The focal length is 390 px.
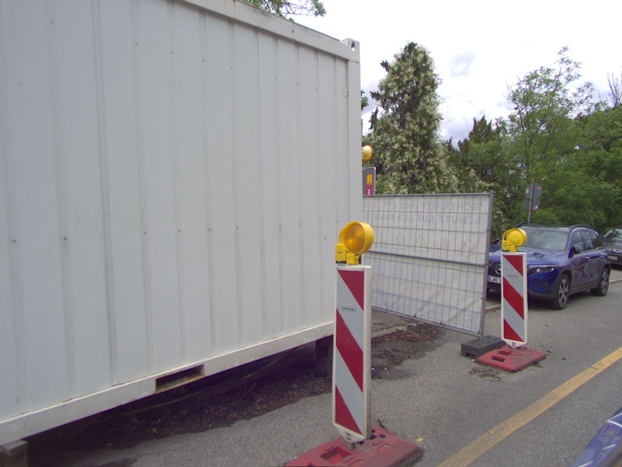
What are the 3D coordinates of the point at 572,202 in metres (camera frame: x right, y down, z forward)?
(12.85, -1.47, 18.93)

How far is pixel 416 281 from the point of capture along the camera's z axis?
5.77 m

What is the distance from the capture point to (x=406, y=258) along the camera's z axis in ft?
19.4

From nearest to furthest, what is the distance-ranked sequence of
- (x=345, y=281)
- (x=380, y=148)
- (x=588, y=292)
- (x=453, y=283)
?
(x=453, y=283), (x=345, y=281), (x=588, y=292), (x=380, y=148)

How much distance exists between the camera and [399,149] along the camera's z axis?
15.1 m

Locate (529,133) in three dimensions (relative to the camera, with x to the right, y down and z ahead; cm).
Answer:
(1081, -474, 1899)

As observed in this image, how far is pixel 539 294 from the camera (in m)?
7.49

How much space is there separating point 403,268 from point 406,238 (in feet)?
1.43

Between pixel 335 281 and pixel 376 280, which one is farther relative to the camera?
pixel 335 281

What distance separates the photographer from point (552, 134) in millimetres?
17815

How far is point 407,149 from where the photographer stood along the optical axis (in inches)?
589

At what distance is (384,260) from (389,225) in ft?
1.81

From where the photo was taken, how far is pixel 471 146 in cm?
2176

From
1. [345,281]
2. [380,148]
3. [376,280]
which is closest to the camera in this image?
[376,280]

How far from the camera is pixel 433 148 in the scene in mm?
15188

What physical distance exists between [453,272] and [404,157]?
32.8 feet

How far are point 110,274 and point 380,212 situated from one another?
4.60 metres

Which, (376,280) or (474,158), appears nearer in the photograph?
(376,280)

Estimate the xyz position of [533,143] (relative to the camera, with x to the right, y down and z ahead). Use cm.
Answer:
(1056, -407, 1819)

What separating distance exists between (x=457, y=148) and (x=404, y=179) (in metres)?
10.6

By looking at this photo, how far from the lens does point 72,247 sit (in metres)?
2.30

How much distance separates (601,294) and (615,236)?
8746 millimetres

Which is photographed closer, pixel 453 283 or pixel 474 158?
pixel 453 283
